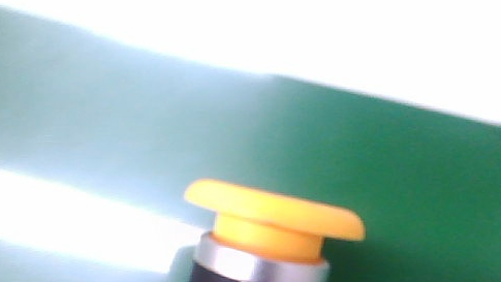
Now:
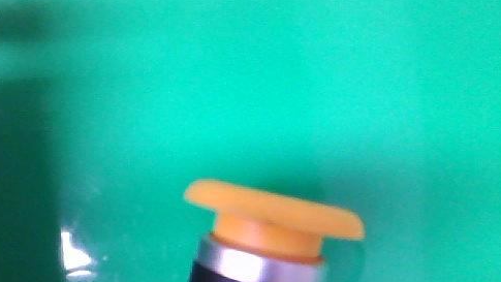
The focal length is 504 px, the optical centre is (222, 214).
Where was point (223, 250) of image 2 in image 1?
moved
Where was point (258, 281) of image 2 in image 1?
moved
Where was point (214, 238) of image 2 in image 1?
moved
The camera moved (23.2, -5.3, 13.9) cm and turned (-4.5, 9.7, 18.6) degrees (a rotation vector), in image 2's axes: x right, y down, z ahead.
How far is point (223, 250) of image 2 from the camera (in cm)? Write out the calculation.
Match in image 1: it moved, so can't triangulate
Estimated depth: about 10.1 cm
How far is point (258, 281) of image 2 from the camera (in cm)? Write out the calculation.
Match in image 1: it moved, so can't triangulate
Estimated depth: about 9.8 cm
